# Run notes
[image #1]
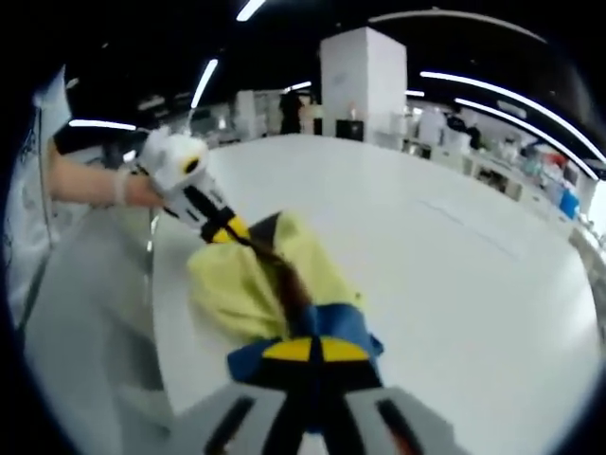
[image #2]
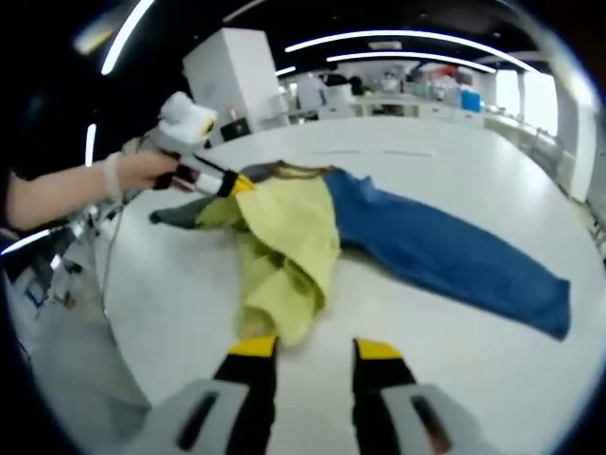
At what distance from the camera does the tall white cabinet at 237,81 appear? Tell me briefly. About 1.809 m from the camera.
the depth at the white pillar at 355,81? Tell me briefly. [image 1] 1.992 m from the camera.
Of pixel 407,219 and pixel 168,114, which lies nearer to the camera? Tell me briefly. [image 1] Pixel 407,219 is closer.
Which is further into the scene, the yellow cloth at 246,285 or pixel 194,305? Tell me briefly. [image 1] It's pixel 194,305.
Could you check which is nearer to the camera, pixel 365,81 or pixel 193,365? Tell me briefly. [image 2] Pixel 193,365 is closer.
